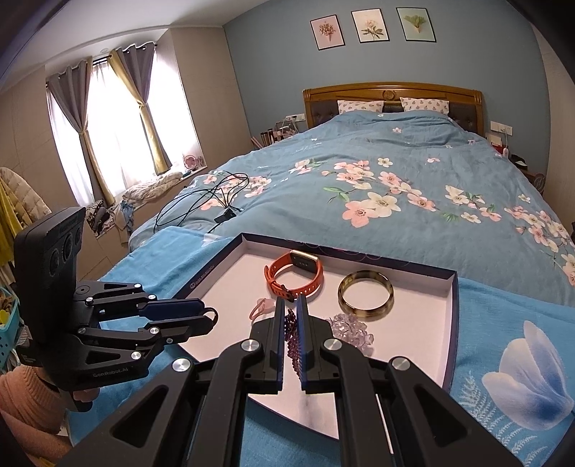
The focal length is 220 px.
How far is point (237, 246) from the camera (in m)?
0.327
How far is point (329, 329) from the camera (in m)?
0.092
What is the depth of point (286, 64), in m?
1.800
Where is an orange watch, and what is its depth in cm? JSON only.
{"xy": [306, 261], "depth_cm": 26.6}
